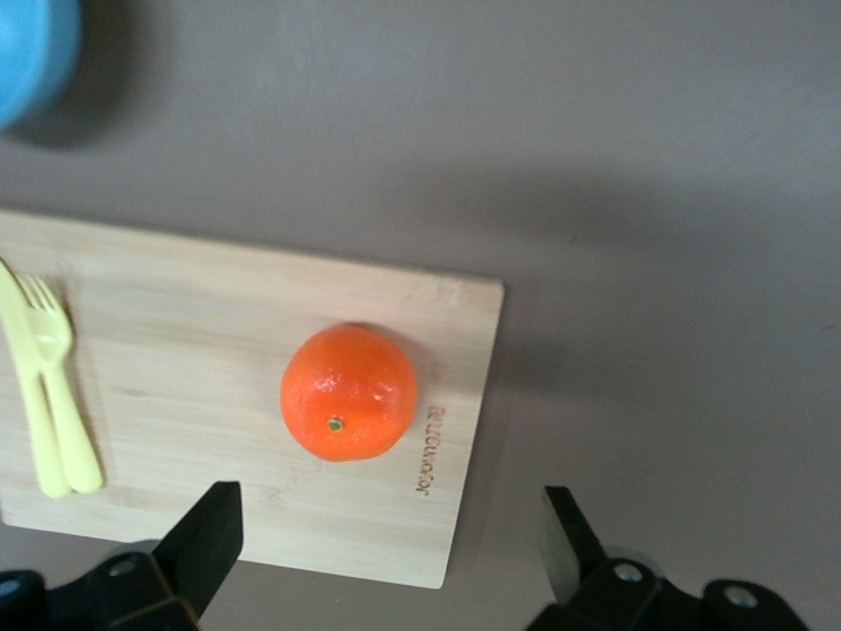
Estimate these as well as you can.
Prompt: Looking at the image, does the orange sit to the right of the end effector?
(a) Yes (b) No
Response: b

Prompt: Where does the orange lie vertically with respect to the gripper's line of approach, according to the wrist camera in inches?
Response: up by 0.8 inches

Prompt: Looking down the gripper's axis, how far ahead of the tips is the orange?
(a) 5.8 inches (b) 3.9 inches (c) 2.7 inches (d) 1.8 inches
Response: b

